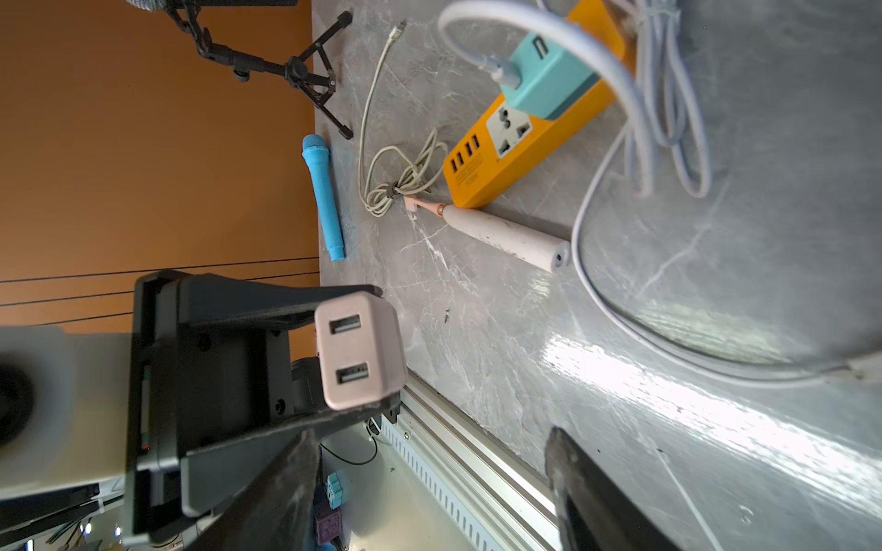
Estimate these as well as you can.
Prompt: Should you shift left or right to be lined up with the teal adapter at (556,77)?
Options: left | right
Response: right

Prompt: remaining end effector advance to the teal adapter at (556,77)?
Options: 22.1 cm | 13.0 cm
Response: 13.0 cm

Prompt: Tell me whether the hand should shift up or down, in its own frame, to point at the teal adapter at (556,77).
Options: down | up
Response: up

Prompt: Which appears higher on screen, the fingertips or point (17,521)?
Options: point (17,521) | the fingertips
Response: the fingertips

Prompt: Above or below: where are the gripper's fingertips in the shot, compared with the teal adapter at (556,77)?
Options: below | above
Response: below

